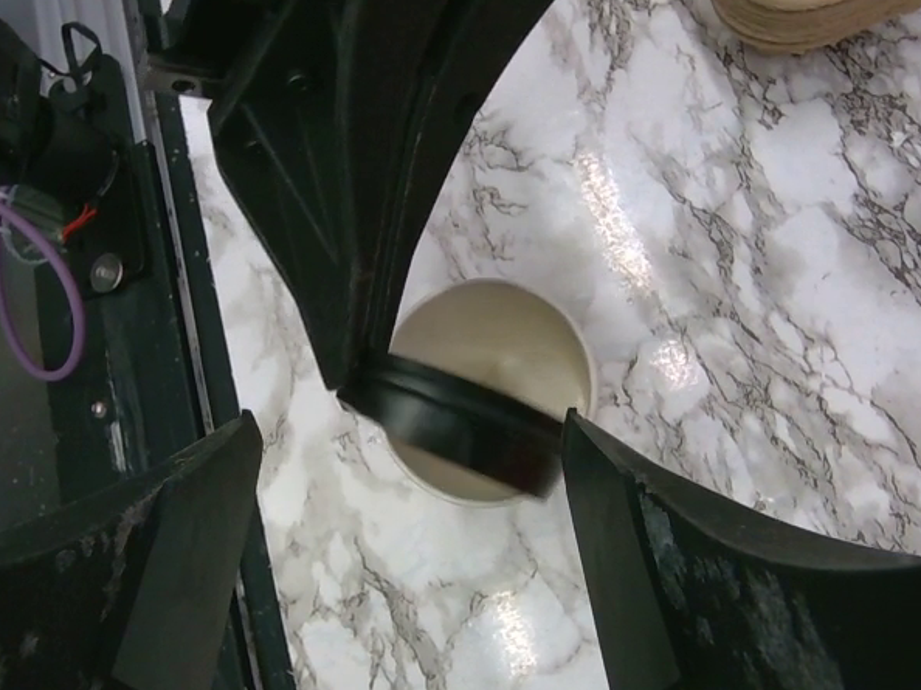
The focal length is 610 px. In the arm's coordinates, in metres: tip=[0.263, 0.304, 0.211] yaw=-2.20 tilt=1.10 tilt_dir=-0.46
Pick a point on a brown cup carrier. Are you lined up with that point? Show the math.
Brown cup carrier: at (776, 14)
Where the gripper would land if lowered vertically: (425, 438)
Offset right in the picture ~ 0.129 m
Offset up in the picture ~ 0.195 m
Picture right, in the arm's axes = (cos(yaw), sin(yaw)) = (cos(-2.20), sin(-2.20)) = (-0.589, -0.808)
Picture up, in the arm's axes = (-sin(yaw), cos(yaw)) = (0.808, -0.589)
Move = offset right * picture right + offset up * picture up = 0.129 * (-0.589, -0.808) + 0.195 * (0.808, -0.589) = (0.082, -0.219) m
New position = tip + move = (0.263, 0.304) + (0.082, -0.219) = (0.345, 0.085) m
Distance to move = sqrt(0.082**2 + (-0.219)**2) = 0.234 m
Lined up (within 0.02 m)? 0.234 >= 0.02, so no
